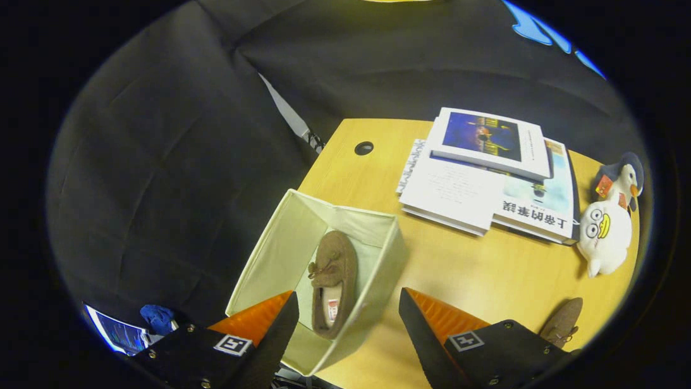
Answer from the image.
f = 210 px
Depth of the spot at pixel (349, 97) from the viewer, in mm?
641 mm
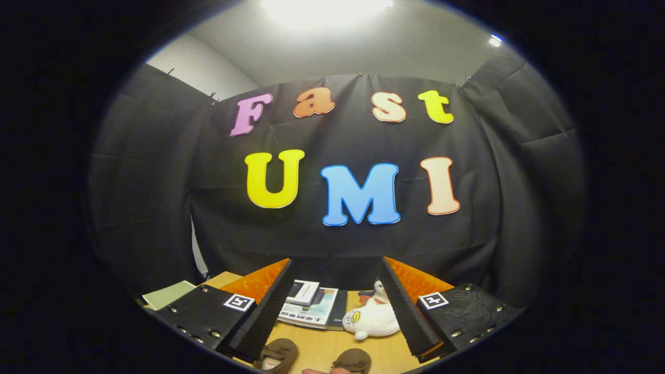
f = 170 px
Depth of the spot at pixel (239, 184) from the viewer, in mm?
826 mm
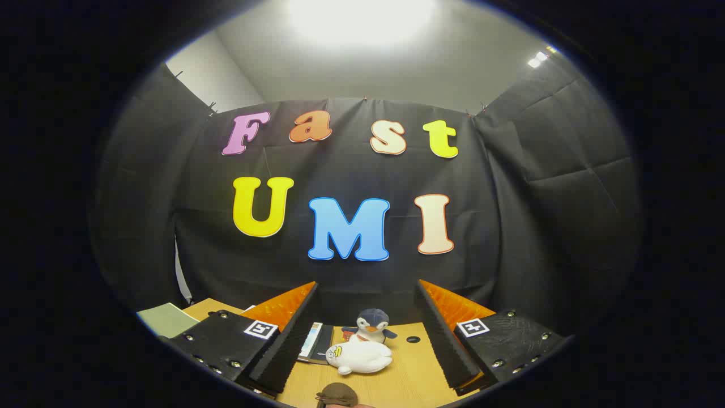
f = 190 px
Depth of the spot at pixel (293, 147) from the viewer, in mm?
858 mm
